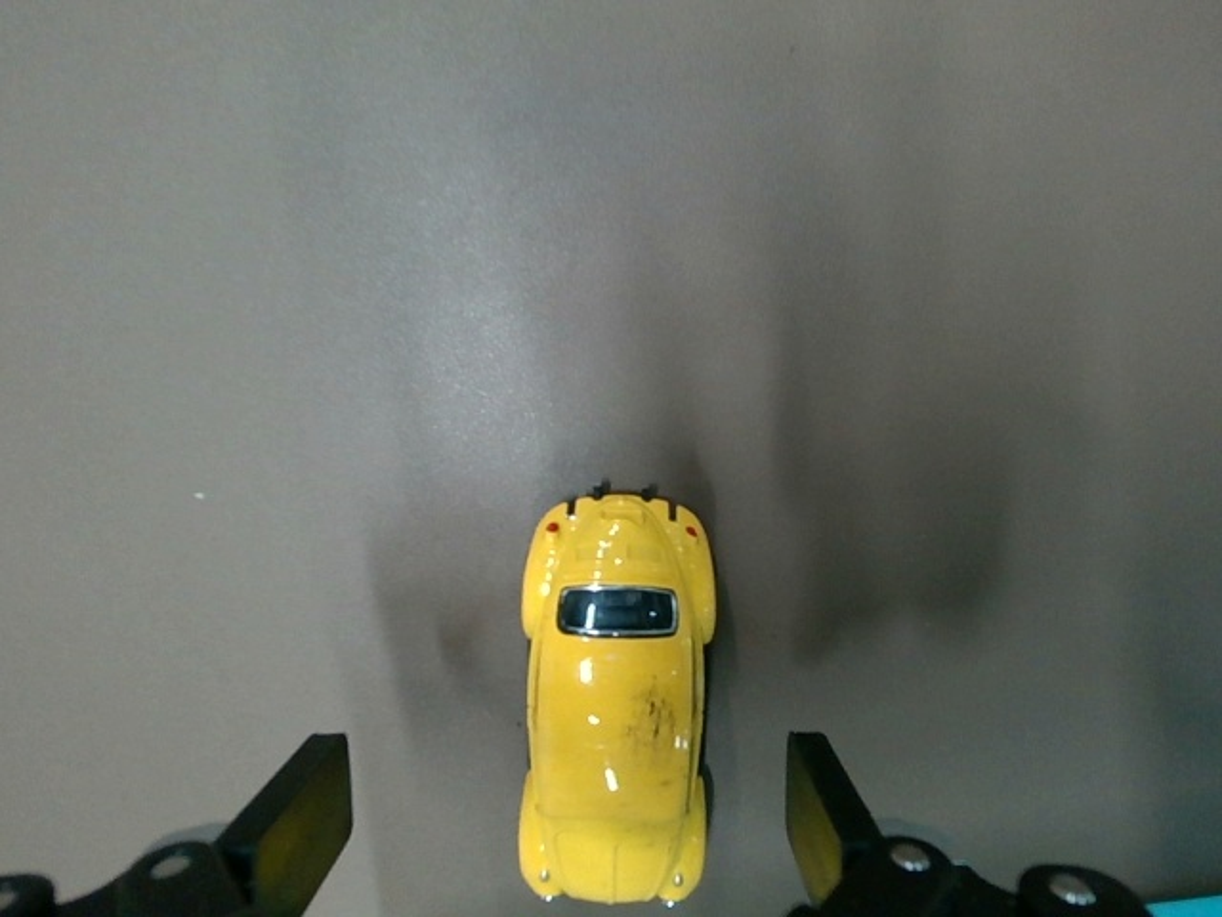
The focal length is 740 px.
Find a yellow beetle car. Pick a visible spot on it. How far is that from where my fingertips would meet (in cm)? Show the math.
Where the fingertips would meet: pixel (570, 746), depth ~ 16.4 cm
Yellow beetle car: pixel (617, 583), depth ~ 15.9 cm
Forward = object depth - fingertip depth = 15.9 - 16.4 = -0.5 cm
Right of the fingertips ~ 1.0 cm
Down from the fingertips ~ -3.7 cm
Straight-line distance = sqrt(forward**2 + right**2 + down**2) = sqrt((-0.5)**2 + 1.0**2 + (-3.7)**2) = 3.9 cm
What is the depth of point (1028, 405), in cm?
17.2
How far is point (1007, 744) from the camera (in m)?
0.186
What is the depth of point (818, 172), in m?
0.165
